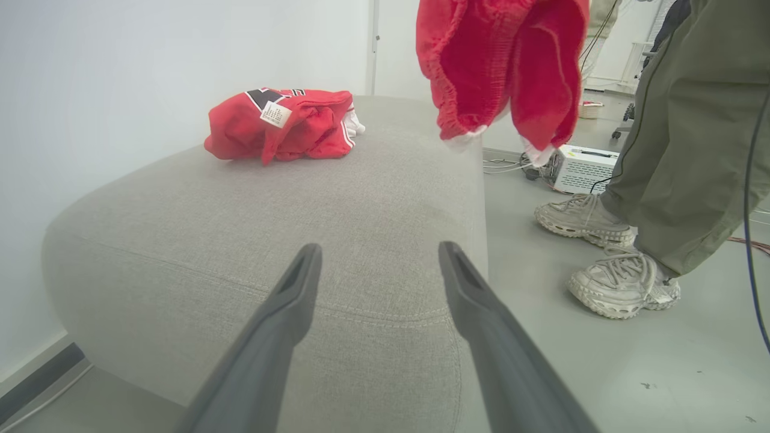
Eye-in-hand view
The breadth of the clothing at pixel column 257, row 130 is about 10 centimeters.
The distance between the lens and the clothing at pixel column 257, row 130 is 37 centimeters.
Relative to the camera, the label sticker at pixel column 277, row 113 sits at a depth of 37 centimeters.
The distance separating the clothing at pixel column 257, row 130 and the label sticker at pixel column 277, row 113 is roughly 3 centimeters.
